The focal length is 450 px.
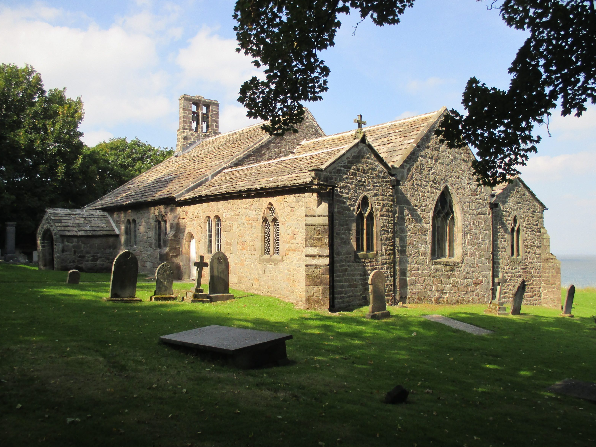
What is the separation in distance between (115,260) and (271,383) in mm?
7978

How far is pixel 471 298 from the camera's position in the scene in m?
20.2

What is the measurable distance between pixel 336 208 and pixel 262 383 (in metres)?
8.73

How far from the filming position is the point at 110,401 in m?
5.69

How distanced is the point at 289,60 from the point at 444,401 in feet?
23.1

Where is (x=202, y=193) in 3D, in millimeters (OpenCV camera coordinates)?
(-4062, -1268, 19253)

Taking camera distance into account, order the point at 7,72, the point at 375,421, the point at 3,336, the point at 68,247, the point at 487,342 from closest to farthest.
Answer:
the point at 375,421, the point at 3,336, the point at 487,342, the point at 68,247, the point at 7,72

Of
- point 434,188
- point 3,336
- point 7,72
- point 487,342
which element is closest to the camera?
point 3,336

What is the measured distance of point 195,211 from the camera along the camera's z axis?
20.2 meters

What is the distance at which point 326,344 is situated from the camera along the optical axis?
10.1m

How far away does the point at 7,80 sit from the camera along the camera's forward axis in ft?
119

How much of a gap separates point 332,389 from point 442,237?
14.0 meters

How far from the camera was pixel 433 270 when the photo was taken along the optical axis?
18.7 meters

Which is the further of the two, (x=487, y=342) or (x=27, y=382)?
(x=487, y=342)

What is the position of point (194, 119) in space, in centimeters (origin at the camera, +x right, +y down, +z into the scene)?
(-706, -712, 3096)

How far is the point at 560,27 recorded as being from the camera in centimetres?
805

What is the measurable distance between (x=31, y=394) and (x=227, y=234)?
41.6 ft

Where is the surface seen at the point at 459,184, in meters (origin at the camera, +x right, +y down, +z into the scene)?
(7.23, -1.75, 20.26)

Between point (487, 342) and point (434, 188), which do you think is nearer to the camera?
point (487, 342)

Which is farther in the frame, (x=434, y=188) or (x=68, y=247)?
(x=68, y=247)

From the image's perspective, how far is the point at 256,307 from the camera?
13741 mm

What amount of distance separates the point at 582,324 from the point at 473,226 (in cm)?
614

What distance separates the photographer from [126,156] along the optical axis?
47989mm
